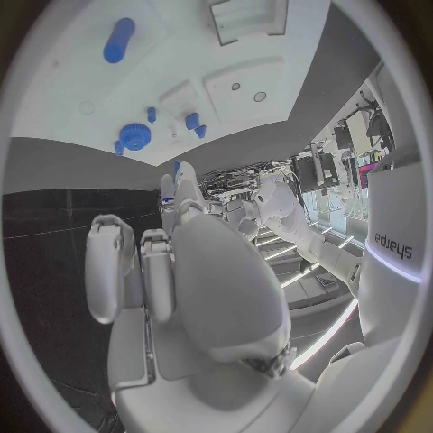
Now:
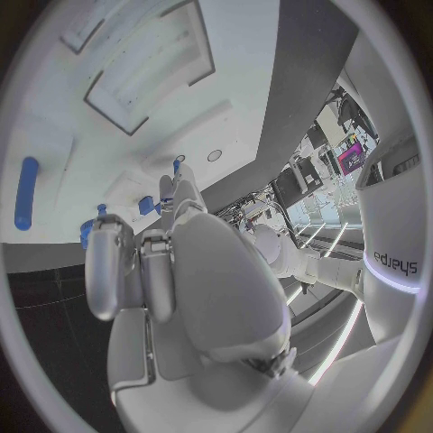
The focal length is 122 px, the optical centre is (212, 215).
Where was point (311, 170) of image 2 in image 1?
[331, 167]
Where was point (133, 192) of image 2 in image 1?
[187, 103]
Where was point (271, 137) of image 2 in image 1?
[304, 105]
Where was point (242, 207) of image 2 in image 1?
[260, 172]
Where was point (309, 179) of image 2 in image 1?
[327, 174]
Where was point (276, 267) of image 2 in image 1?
[287, 224]
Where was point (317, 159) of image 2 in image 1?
[339, 161]
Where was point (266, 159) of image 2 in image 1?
[295, 126]
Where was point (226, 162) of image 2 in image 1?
[265, 111]
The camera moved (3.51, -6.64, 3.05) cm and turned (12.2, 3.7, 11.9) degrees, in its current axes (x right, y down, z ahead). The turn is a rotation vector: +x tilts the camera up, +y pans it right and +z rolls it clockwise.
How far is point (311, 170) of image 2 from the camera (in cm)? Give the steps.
Same point in image 1: (331, 167)
Lens distortion: too large to triangulate
Estimated depth ≈ 109.8 cm
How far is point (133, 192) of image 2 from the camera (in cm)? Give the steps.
Same point in image 1: (187, 103)
Lens distortion: too large to triangulate
Estimated depth ≈ 14.8 cm
